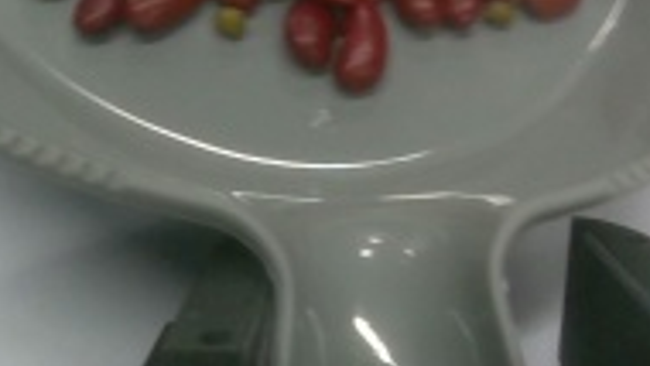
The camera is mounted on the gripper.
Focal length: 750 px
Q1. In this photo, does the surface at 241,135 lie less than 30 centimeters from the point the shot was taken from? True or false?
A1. true

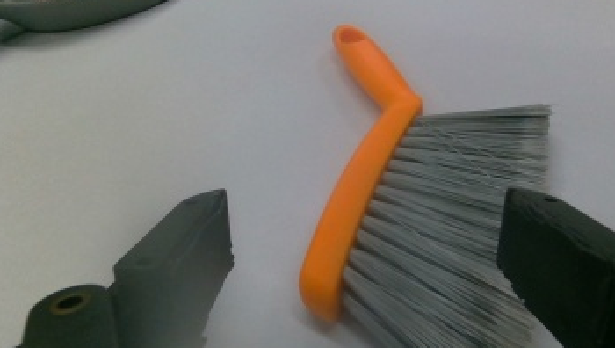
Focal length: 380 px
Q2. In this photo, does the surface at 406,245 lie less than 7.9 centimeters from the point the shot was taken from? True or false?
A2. false

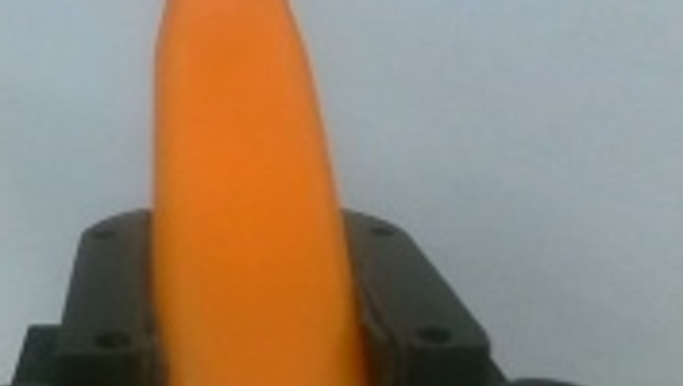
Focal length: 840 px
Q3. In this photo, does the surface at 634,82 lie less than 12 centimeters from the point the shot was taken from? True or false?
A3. false

